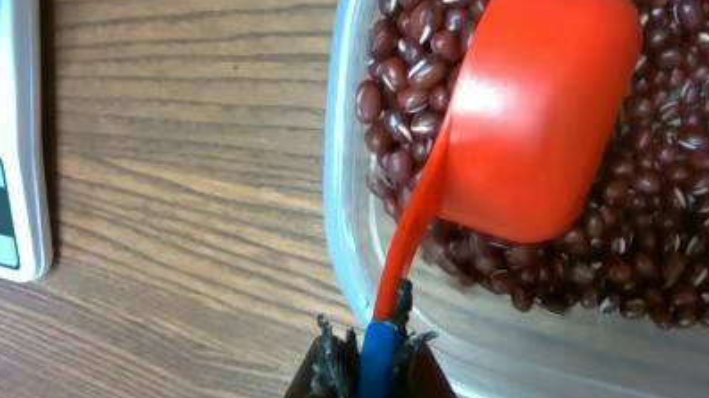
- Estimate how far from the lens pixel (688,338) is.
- roughly 17.0 centimeters
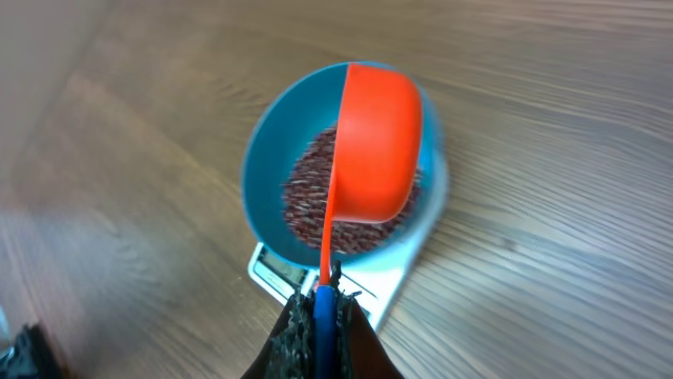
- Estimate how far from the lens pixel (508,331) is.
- roughly 26.4 centimeters
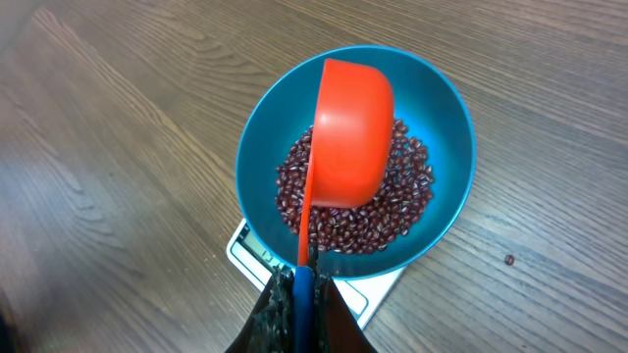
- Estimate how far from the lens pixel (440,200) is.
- roughly 23.5 centimeters
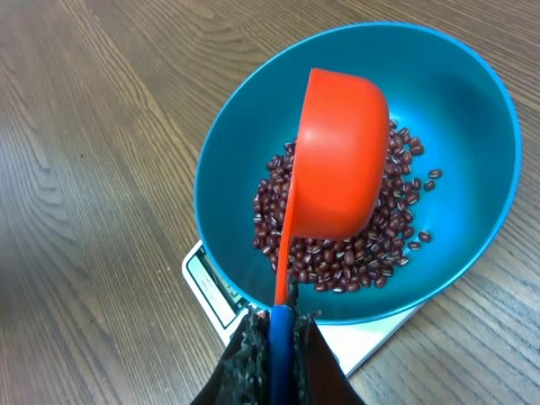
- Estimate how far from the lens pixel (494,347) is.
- roughly 20.7 centimeters
